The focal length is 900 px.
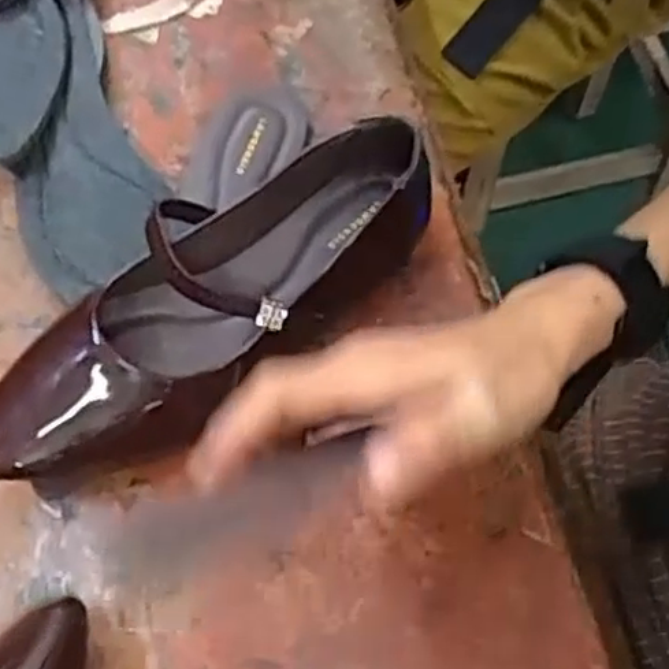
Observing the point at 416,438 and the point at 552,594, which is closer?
the point at 416,438

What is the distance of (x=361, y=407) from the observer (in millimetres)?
318

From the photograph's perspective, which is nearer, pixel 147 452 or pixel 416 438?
pixel 416 438

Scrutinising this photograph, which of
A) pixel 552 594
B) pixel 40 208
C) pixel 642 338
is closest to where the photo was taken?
pixel 642 338

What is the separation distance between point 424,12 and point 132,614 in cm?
47.7

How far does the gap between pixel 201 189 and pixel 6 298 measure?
12.1cm

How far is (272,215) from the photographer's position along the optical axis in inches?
18.75

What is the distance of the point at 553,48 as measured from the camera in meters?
0.674

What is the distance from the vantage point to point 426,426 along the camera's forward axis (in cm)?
31.3

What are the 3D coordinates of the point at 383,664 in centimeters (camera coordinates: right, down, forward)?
(2.4, 15.8, 42.3)

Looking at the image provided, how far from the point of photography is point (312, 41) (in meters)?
0.557

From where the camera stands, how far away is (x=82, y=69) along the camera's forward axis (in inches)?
20.84

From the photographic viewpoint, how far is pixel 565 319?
36.5cm

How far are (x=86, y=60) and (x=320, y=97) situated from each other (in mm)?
135

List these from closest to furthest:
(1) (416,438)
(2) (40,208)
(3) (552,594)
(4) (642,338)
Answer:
(1) (416,438) < (4) (642,338) < (3) (552,594) < (2) (40,208)

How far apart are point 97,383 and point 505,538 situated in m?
0.210

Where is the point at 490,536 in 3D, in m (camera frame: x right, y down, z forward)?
(0.078, 0.101, 0.442)

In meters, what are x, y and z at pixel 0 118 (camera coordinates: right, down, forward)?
(-0.179, -0.115, 0.502)

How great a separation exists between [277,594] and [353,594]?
0.037m

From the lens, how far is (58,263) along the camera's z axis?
491mm

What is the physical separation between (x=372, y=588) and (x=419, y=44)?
1.332 ft

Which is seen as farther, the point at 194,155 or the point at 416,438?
the point at 194,155

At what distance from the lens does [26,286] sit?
0.497 meters
